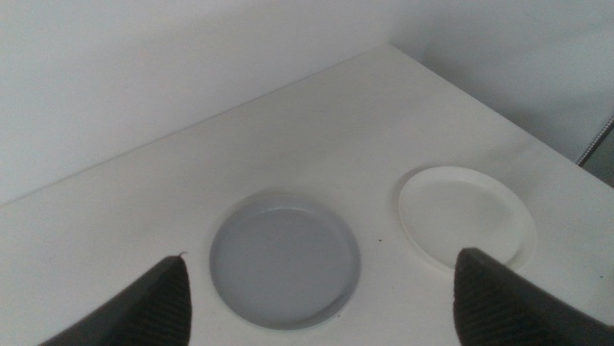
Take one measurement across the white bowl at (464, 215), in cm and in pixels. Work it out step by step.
Actual size: about 18.5 cm
Edge pixels: (399, 215), (532, 219)
Size in pixels = sqrt((532 - 399)^2 + (219 - 215)^2) = 133 px
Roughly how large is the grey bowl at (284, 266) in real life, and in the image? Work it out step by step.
Actual size: about 18.2 cm
Edge pixels: (235, 312), (333, 213)
Size in pixels = sqrt((333 - 235)^2 + (312 - 213)^2) = 139 px
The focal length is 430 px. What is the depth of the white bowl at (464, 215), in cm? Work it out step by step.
Depth = focal length * actual size / size in pixels = 430 * 18.5 / 133 = 59.8 cm
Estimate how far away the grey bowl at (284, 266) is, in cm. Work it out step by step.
Depth = focal length * actual size / size in pixels = 430 * 18.2 / 139 = 56.3 cm
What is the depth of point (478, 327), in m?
0.104
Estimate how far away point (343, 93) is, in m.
0.795
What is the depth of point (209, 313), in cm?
50.5
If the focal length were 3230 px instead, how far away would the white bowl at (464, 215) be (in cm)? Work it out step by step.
Depth = focal length * actual size / size in pixels = 3230 * 18.5 / 133 = 449.3 cm
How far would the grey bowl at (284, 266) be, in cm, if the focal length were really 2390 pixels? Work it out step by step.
Depth = focal length * actual size / size in pixels = 2390 * 18.2 / 139 = 312.9 cm
